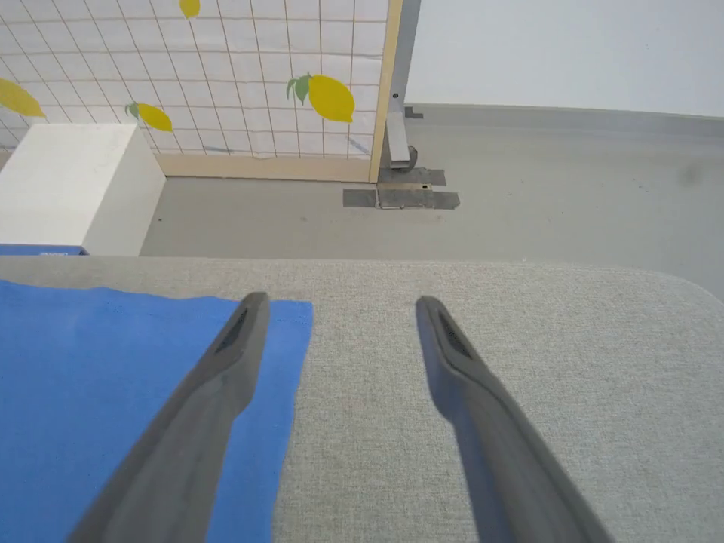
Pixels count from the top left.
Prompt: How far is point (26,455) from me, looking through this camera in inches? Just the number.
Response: 7.8

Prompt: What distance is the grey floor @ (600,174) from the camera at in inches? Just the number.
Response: 35.2

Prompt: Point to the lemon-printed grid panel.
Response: (148,61)

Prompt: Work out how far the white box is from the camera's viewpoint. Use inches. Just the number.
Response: 23.6

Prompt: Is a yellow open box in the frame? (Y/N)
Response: N

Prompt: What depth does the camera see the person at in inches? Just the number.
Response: no person visible

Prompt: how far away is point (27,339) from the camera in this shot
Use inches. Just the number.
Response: 9.3

